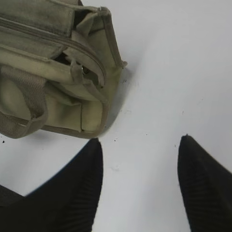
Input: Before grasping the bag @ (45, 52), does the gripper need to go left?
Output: yes
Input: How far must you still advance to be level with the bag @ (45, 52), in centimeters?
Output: 14.9
